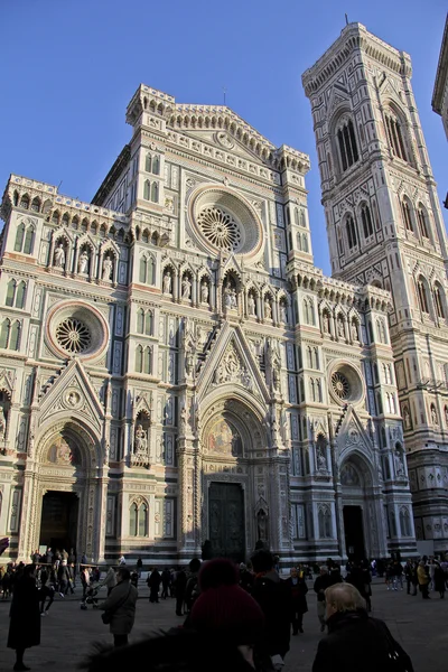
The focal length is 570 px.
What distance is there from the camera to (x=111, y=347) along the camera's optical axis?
83.3ft

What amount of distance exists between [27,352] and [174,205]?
12041mm

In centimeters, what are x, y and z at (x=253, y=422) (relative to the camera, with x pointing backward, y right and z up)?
(-2819, 147, -430)

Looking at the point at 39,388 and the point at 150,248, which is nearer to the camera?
the point at 39,388

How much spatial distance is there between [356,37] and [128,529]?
43.4 meters

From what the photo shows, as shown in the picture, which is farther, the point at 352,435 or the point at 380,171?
the point at 380,171

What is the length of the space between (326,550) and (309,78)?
42.0 metres

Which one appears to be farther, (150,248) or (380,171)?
(380,171)

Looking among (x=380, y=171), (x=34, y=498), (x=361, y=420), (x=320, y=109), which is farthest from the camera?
(x=320, y=109)

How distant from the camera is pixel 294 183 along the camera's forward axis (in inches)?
1401

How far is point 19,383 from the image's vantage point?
2211cm

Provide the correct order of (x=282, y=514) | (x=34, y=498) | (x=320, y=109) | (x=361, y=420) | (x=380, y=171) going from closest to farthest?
(x=34, y=498) → (x=282, y=514) → (x=361, y=420) → (x=380, y=171) → (x=320, y=109)

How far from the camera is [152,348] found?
25.7 m

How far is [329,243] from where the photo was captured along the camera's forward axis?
151ft

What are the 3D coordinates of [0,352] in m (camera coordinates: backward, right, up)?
(-22.05, -8.67, -0.63)

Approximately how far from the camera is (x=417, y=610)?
13.6 m

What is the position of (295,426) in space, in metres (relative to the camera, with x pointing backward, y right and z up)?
(-29.34, 3.67, -4.65)

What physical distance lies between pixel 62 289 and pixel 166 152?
10.8 meters

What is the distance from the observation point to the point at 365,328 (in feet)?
114

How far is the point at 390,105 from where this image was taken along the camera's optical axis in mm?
46875

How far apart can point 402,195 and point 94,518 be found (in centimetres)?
3240

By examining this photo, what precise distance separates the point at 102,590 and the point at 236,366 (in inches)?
486

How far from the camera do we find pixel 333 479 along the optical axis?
29031 mm
